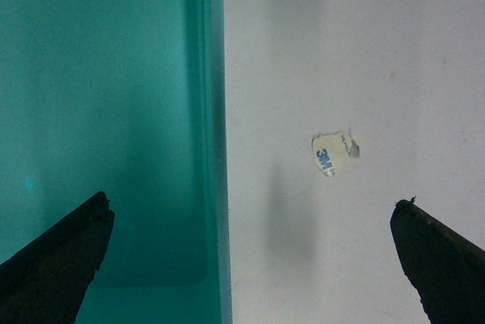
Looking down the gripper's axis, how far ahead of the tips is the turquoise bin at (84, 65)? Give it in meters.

about 0.120m

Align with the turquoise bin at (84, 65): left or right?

left

